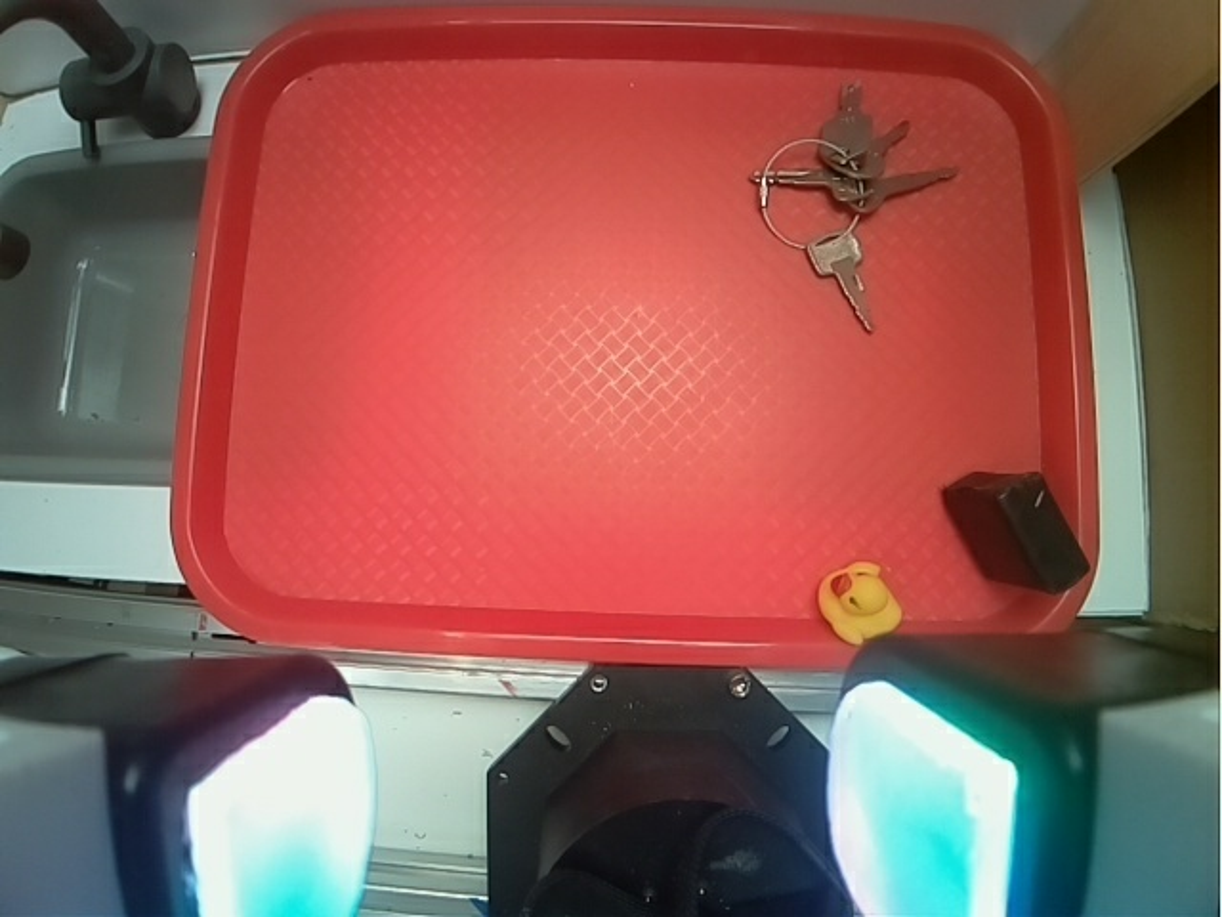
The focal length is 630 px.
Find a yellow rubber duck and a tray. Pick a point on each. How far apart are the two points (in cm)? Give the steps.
Yellow rubber duck: pixel (858, 600), depth ~ 26.8 cm
Tray: pixel (203, 323), depth ~ 28.5 cm
Difference in the image plane ~ 32.1 cm
Depth difference = 28.5 - 26.8 = 1.7 cm
Distance = sqrt(difference in the image plane**2 + depth difference**2) = sqrt(32.1**2 + 1.7**2) = 32.1 cm
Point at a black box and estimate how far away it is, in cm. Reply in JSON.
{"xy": [1012, 526], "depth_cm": 24.0}
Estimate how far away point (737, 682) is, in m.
0.26
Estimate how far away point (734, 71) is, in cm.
30.1
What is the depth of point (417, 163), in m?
0.30
